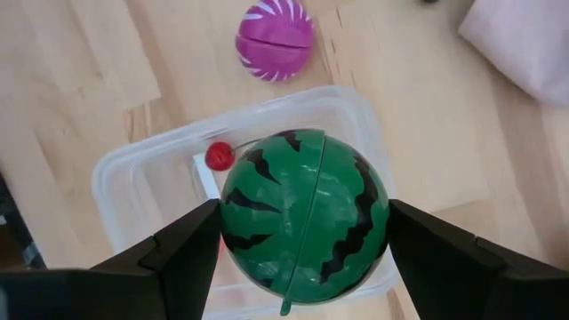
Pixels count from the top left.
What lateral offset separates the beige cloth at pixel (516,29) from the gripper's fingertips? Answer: 144 mm to the right.
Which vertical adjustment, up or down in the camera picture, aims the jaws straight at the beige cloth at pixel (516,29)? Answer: Up.
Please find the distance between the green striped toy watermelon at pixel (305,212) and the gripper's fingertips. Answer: ~24 mm.
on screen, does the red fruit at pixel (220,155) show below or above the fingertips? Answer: Above.
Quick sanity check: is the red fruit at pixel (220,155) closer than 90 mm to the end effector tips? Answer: No.
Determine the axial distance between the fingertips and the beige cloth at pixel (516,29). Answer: ~113 mm.
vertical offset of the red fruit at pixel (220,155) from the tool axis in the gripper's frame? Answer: 20 mm down.
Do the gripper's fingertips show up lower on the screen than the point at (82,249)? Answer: No.
